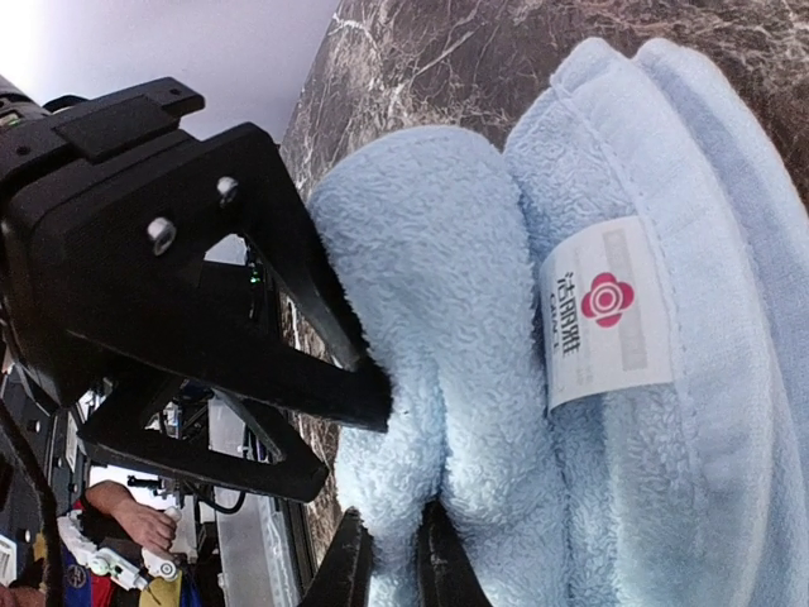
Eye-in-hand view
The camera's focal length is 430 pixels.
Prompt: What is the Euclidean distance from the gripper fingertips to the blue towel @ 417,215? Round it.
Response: 7 cm

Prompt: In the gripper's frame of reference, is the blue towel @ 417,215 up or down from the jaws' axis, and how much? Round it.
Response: Up 7 cm

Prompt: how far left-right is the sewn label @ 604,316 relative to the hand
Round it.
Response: Right 4 cm

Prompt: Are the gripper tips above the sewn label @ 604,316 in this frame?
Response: No

